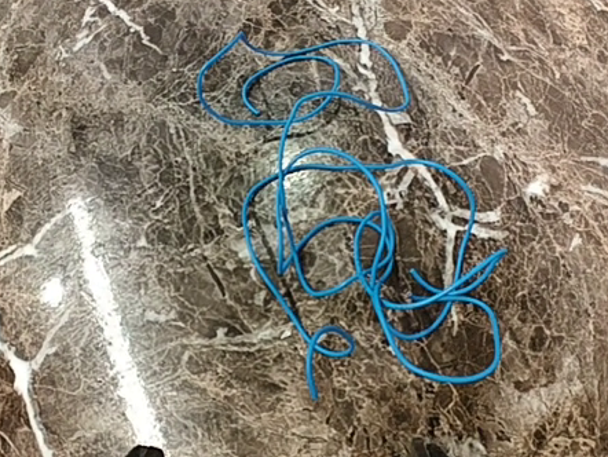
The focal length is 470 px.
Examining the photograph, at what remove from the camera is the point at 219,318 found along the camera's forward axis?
199mm

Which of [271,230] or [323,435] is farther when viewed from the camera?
[271,230]

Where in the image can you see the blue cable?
[351,244]

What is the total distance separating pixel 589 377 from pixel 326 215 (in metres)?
0.137

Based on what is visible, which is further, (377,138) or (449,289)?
(377,138)

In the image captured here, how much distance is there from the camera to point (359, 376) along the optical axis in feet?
0.600

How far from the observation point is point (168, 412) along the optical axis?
18.7 cm

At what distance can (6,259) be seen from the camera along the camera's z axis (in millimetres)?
225

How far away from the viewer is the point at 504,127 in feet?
0.699

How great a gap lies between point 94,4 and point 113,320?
230mm

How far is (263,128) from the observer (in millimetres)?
230

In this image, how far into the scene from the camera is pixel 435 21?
0.242 metres

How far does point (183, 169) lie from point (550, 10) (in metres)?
0.232

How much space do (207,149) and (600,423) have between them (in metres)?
0.223

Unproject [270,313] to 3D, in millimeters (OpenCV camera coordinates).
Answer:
(-14, 36, 197)

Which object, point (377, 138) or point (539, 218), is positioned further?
point (377, 138)

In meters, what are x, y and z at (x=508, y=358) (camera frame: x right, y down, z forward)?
(0.084, 0.053, 0.177)

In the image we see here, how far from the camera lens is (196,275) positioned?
207 millimetres
